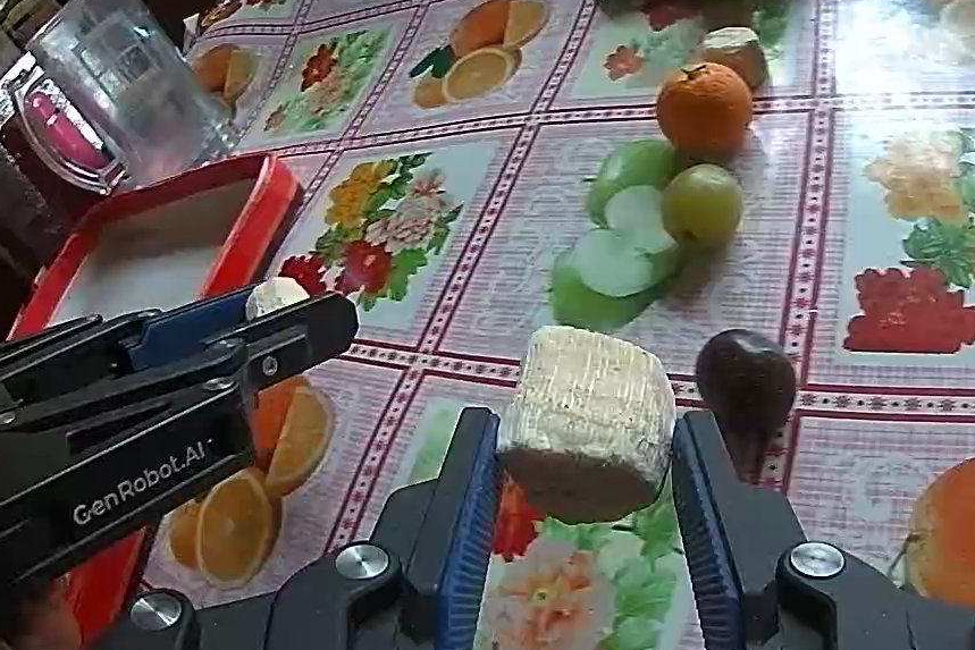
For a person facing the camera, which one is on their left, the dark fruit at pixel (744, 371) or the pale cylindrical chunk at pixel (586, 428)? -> the dark fruit
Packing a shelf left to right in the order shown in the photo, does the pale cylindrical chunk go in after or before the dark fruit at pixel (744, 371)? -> before
